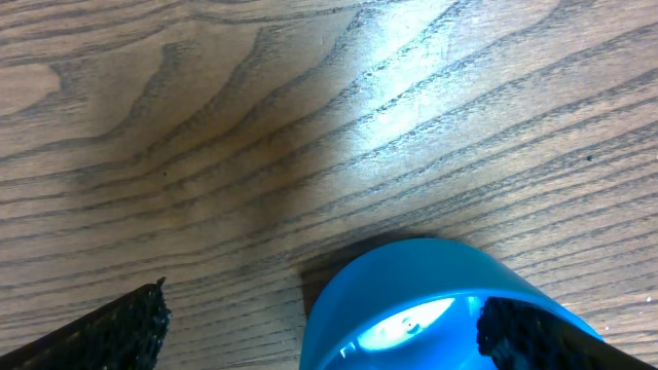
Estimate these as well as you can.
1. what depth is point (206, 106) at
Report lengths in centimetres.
Roughly 10.9 cm
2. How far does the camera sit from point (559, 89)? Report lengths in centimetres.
Roughly 11.1 cm
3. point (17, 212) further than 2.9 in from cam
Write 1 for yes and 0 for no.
1
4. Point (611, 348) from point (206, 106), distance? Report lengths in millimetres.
Roughly 119 mm
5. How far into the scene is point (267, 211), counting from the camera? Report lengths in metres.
Roughly 0.118 m
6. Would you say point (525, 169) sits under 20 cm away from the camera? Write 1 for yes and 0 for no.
1
